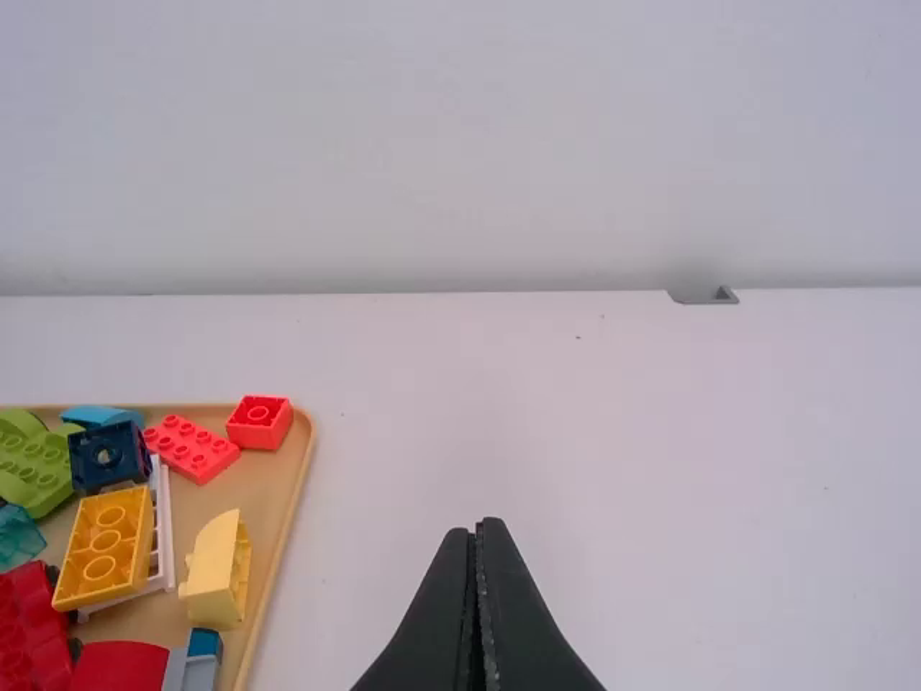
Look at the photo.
- How big is the yellow block along its longest side?
- It measures roughly 5.2 centimetres.
- Of the tray and the yellow block, which lies nearer to the camera?
- The yellow block, by the look of it.
